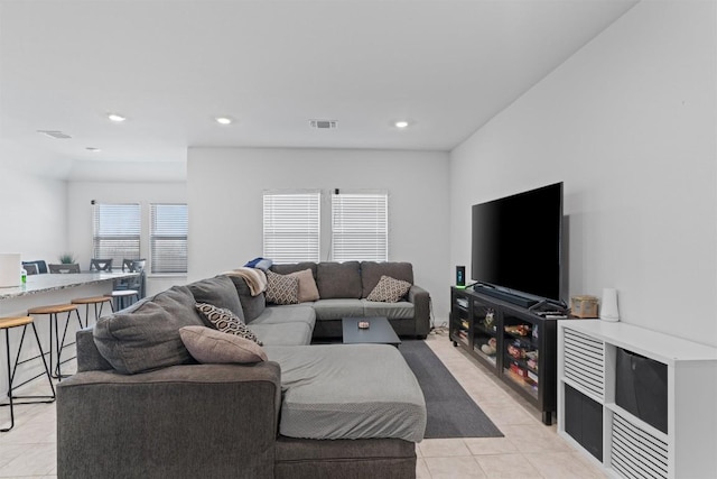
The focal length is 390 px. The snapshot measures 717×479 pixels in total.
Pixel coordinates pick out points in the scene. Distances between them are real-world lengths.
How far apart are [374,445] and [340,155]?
179 inches

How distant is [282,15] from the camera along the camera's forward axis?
239cm

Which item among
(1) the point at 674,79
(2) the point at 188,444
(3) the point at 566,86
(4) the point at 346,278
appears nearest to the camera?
(2) the point at 188,444

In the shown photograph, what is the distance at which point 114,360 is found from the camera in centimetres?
168

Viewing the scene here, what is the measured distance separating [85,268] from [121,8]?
625 cm

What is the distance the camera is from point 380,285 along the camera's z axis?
514cm

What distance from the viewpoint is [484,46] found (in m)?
2.76

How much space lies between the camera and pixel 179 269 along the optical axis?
23.3 feet

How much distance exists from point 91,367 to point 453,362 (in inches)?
124

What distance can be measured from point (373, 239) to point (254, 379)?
4.24 m

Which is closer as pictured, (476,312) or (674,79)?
(674,79)

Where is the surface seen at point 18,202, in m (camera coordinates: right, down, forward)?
(-5.22, -0.57, 5.98)

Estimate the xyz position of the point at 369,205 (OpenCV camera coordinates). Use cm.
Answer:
(16, -50, 580)

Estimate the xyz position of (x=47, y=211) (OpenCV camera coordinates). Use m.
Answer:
(-5.25, -0.47, 6.57)

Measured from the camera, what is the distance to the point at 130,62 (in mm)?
2967

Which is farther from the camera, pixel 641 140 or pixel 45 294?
pixel 45 294

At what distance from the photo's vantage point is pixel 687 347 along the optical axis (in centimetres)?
182

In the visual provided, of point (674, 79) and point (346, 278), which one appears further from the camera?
point (346, 278)

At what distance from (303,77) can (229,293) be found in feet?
6.21

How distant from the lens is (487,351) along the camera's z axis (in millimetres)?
3615

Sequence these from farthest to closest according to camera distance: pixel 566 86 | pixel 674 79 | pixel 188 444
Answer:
pixel 566 86 → pixel 674 79 → pixel 188 444

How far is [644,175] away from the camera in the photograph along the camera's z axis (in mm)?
2227

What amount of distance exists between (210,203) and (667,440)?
537 cm
